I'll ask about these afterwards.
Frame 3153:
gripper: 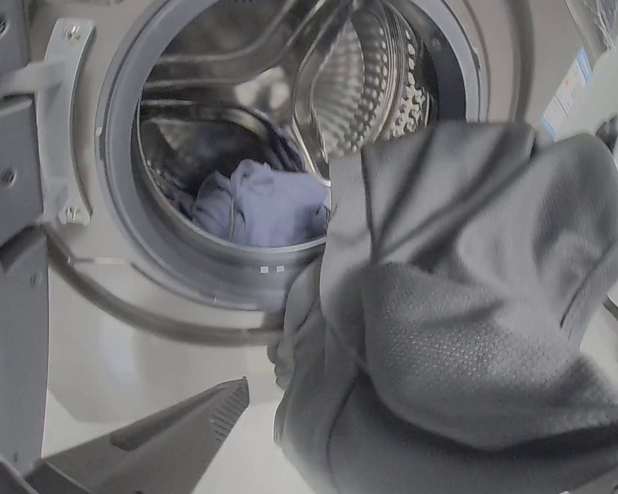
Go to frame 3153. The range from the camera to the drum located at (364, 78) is 46.3 cm.
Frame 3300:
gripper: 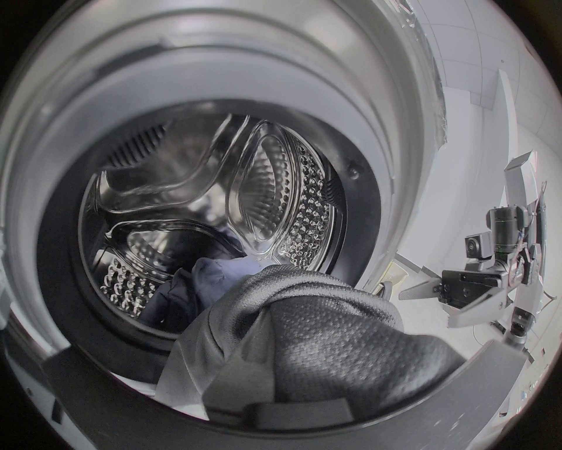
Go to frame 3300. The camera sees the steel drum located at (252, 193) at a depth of 38.2 cm.
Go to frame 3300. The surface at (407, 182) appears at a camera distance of 14.6 cm.
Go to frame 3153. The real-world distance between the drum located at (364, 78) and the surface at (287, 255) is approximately 36.8 cm.
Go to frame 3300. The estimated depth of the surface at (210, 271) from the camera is 29.9 cm.
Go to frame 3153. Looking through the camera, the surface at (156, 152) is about 45.0 cm away.
